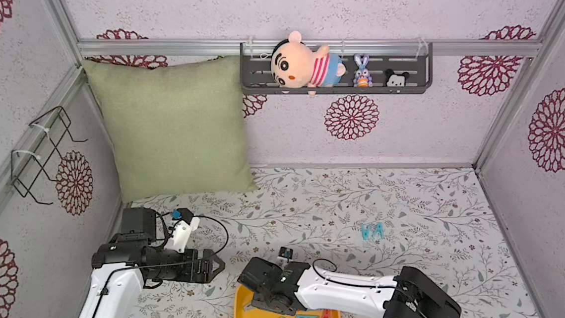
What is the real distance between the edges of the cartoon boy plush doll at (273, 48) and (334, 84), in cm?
17.0
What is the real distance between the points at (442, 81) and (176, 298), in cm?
95.1
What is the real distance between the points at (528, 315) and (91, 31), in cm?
130.5
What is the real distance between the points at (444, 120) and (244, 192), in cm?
67.1
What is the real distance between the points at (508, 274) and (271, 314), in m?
0.641
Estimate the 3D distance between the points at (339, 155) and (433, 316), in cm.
79.6
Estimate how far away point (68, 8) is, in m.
0.888
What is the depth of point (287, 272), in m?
0.679
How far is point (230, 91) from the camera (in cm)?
96.4
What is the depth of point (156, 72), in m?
0.949
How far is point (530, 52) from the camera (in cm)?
96.7
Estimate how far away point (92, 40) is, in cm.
94.5
